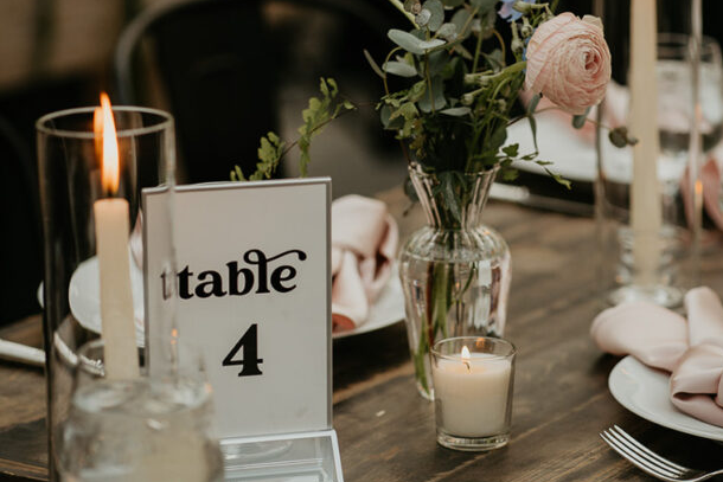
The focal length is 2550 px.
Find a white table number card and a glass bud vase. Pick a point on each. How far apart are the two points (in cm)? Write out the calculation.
White table number card: pixel (255, 326), depth: about 147.5 cm
Glass bud vase: pixel (453, 267), depth: about 155.4 cm
Gap across the image: about 11.9 cm
Depth gap = 155.4 - 147.5 = 7.9 cm
Distance = sqrt(gap across the image^2 + depth gap^2) = sqrt(11.9^2 + 7.9^2) = 14.3 cm
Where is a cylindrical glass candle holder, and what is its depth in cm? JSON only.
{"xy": [95, 296], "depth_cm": 127.3}
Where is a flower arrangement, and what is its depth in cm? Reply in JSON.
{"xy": [467, 34], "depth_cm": 151.5}
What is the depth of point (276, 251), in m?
1.467
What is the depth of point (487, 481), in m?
1.462
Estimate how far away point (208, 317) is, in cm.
146.6
